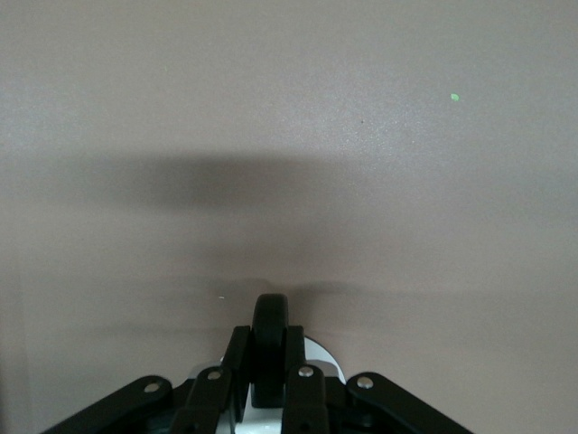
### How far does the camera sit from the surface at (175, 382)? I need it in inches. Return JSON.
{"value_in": 8.9}

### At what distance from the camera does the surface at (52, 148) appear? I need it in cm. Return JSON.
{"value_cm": 20.1}

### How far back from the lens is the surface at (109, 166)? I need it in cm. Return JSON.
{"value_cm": 20.2}

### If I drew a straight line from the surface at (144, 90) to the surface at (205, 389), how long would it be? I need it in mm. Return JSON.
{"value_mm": 160}

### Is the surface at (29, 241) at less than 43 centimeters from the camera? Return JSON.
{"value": true}

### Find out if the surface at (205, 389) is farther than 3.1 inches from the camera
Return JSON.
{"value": true}

